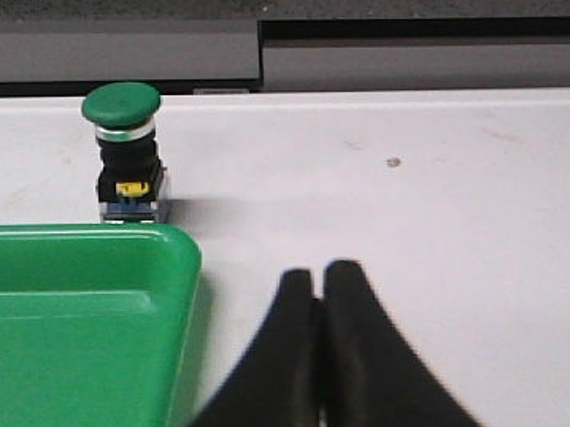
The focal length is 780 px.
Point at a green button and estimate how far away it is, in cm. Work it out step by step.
Location: (126, 103)
Edges: (83, 105), (159, 105)
Apparent span = 159 − 83 = 76 px
True span ≈ 3.6 cm
Depth = focal length × true span / apparent span = 780 × 3.6 / 76 = 36.9 cm
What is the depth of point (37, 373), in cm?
33.3
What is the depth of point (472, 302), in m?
0.370
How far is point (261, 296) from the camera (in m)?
0.374
